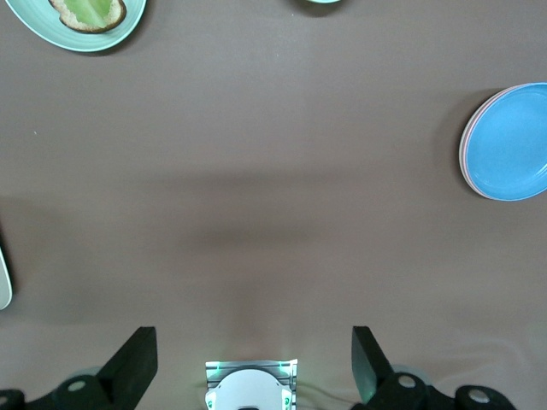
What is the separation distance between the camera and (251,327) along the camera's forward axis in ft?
2.22

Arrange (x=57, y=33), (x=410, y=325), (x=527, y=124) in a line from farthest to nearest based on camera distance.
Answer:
(x=410, y=325), (x=527, y=124), (x=57, y=33)

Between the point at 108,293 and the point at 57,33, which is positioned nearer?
the point at 57,33

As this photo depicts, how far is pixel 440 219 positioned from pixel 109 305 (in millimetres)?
657

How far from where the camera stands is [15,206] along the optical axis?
1.850ft

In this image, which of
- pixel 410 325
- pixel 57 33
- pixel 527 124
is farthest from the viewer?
pixel 410 325

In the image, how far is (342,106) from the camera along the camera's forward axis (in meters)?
0.55

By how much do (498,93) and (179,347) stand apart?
75.3cm

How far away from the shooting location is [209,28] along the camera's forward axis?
0.49 metres

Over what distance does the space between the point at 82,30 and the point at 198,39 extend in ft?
0.53

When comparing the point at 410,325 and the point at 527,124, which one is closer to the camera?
the point at 527,124

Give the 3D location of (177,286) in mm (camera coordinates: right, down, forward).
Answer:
(-190, 149, 634)

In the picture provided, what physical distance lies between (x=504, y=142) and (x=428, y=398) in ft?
2.04

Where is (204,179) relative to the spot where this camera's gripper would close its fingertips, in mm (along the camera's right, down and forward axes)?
(-113, -112, 406)

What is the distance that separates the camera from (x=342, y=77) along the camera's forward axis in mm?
530

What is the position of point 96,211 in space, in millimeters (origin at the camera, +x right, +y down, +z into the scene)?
(-315, 5, 576)

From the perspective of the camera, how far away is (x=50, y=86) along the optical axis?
50.6 centimetres

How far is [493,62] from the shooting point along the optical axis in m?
0.54

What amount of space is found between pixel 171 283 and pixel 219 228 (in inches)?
5.81

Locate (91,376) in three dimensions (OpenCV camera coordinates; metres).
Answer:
(-0.061, 0.055, 0.108)

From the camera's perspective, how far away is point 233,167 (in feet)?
1.86

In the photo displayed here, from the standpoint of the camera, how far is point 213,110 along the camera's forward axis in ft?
1.75

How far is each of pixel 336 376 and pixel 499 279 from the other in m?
0.40

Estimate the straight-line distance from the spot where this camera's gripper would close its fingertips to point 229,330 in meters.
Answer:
0.55

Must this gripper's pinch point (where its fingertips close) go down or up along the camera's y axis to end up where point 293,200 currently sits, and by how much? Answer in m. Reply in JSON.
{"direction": "up", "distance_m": 0.077}

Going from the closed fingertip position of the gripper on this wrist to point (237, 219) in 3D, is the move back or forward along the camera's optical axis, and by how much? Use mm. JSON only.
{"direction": "forward", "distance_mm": 432}

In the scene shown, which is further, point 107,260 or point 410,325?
point 410,325
